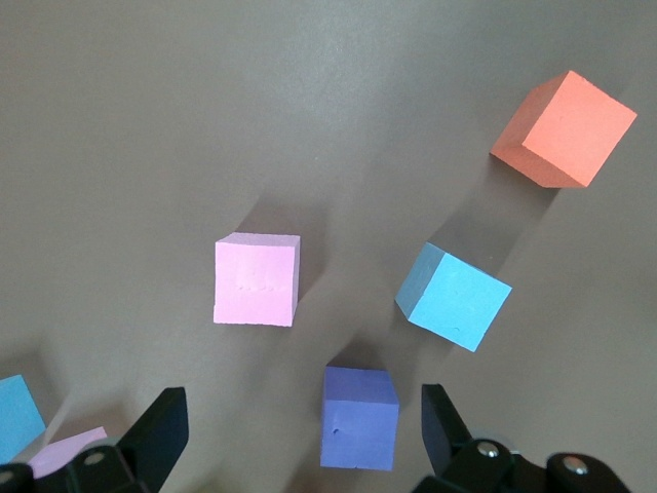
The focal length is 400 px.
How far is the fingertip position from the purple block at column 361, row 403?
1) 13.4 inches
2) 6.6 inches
2
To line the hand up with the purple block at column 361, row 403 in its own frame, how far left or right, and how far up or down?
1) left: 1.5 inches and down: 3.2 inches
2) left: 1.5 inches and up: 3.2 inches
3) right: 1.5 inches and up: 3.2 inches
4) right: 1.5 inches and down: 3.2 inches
4
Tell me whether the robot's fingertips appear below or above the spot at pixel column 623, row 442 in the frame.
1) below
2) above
2
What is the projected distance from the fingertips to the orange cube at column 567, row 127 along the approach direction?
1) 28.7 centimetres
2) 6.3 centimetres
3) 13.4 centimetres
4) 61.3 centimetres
3
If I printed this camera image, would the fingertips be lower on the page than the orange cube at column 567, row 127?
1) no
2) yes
2
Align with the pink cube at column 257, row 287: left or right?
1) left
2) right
1
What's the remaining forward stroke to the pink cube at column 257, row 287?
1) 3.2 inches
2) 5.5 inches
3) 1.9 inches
2
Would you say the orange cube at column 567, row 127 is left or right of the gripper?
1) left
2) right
2
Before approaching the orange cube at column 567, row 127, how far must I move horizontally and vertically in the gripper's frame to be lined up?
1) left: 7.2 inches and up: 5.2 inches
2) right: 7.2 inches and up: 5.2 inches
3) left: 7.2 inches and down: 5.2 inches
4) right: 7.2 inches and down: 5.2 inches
2
